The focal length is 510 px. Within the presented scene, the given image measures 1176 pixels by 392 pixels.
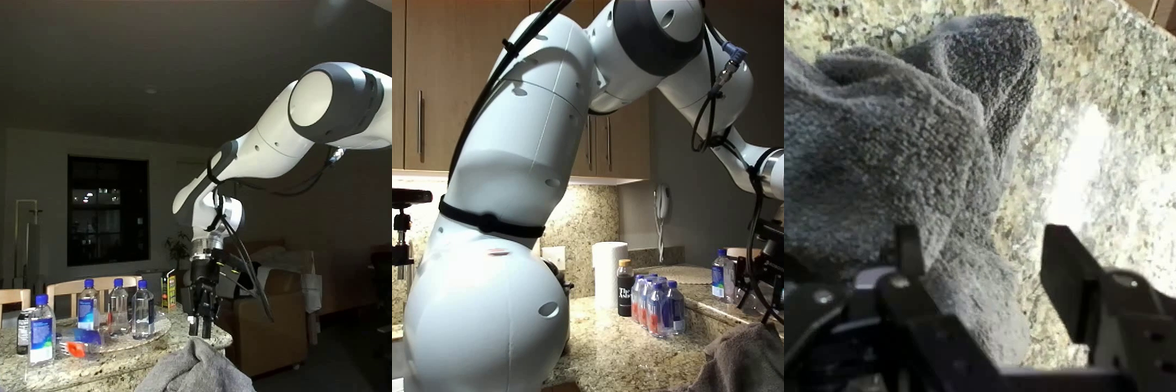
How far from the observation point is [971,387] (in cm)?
8.3

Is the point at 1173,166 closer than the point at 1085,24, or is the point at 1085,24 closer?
the point at 1085,24

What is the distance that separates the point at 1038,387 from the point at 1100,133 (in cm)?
43.2

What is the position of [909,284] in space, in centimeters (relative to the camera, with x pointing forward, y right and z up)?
(12.5, -1.8, -2.2)

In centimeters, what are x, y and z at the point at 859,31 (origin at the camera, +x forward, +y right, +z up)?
(36.0, -8.6, 11.7)

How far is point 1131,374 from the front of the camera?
9.5 centimetres

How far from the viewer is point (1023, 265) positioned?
470mm

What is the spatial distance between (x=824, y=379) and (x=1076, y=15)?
428 mm

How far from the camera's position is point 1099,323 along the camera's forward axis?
136 mm

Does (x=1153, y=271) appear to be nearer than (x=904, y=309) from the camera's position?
No

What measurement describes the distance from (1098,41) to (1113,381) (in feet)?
1.428

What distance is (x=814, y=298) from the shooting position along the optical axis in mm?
112

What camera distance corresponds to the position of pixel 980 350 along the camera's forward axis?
9.5 cm

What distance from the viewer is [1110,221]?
525mm

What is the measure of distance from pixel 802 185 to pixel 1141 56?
1.371 feet

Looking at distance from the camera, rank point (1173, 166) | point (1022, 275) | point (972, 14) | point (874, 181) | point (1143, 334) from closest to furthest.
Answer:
point (1143, 334) < point (874, 181) < point (972, 14) < point (1022, 275) < point (1173, 166)

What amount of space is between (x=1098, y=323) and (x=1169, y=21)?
1.623ft

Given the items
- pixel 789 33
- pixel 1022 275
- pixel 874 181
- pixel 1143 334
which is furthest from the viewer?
pixel 1022 275

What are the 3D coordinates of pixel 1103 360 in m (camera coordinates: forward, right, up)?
(0.120, 0.027, -0.037)

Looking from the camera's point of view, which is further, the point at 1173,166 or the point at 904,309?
the point at 1173,166

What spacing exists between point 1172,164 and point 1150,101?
0.072m

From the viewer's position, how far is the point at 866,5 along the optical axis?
0.361 m

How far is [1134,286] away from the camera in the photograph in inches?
5.26
